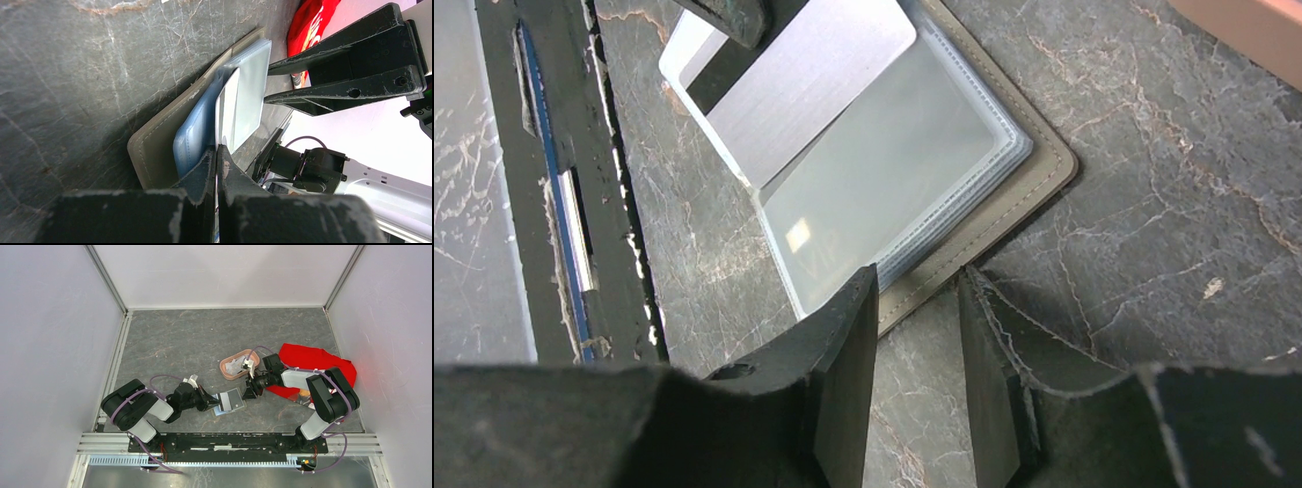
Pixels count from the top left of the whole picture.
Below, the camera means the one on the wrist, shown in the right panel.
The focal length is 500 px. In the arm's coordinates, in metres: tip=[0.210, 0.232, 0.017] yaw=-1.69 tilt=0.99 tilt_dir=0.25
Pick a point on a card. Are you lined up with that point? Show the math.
Card: pixel (799, 61)
Spot straight below the gripper: (935, 272)
Gap right in the picture ≈ -0.045 m
Gap up in the picture ≈ 0.071 m
Picture right, in the arm's axes = (cos(yaw), sin(yaw)) = (cos(-1.69), sin(-1.69)) = (-0.119, -0.993)
Picture up, in the arm's axes = (-sin(yaw), cos(yaw)) = (0.993, -0.119)
Move = gap right * picture right + gap up * picture up = -0.045 * (-0.119, -0.993) + 0.071 * (0.993, -0.119) = (0.076, 0.036) m
New position = tip + move = (0.210, 0.232) + (0.076, 0.036) = (0.286, 0.268) m
Length of the move = sqrt(0.076^2 + 0.036^2) = 0.084 m
Lined up (within 0.02 m)? 0.084 >= 0.02, so no
